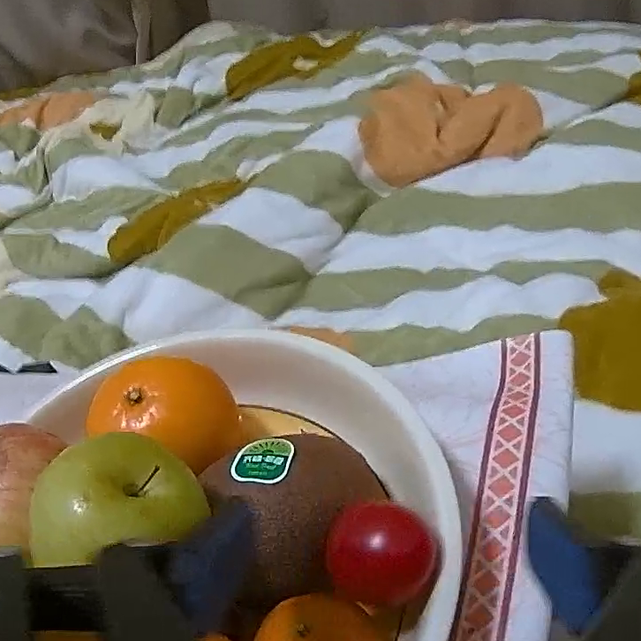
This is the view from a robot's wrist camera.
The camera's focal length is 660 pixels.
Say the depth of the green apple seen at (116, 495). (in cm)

Somewhere near 15.5 centimetres.

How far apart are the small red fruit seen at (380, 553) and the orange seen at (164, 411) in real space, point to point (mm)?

Estimated: 92 millimetres.

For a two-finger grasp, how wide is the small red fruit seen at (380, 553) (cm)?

I'd estimate 3.0 centimetres.

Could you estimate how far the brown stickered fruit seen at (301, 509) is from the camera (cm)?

Roughly 18.8 centimetres from the viewpoint.

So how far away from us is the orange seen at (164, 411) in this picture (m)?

It's 0.215 metres away.

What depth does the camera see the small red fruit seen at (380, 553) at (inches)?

It's 6.7 inches away.

